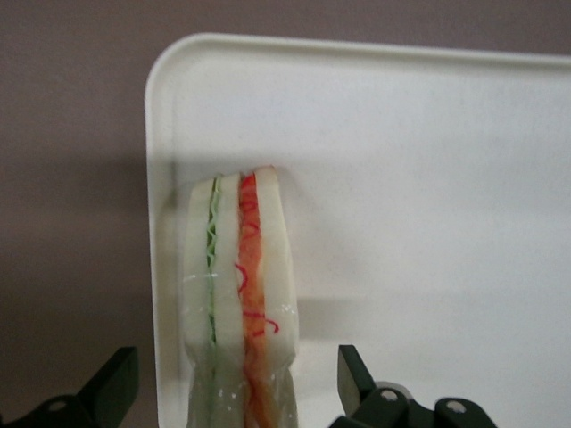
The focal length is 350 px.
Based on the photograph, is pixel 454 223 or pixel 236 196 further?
pixel 454 223

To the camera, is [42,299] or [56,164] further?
[42,299]

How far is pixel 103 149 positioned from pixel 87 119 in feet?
0.06

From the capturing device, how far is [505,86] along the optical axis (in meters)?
0.19

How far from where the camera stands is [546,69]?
7.27 inches

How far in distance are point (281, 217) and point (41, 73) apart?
0.16m

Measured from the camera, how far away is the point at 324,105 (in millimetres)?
191

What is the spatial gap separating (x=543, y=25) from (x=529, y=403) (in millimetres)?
234

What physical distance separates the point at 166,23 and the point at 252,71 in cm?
5.2

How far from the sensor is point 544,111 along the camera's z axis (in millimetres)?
189

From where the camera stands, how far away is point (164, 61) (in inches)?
7.03

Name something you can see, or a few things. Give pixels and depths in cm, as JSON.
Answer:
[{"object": "sandwich", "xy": [237, 294], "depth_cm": 14.5}]

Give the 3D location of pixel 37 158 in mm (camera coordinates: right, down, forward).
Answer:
(-148, -36, 203)

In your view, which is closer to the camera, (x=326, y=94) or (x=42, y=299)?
(x=326, y=94)

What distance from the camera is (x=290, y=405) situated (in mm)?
147

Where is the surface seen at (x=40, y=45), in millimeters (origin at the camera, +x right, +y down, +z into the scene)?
(-135, -95, 188)

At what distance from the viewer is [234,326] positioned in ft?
0.47

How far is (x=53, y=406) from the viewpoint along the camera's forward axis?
0.316ft
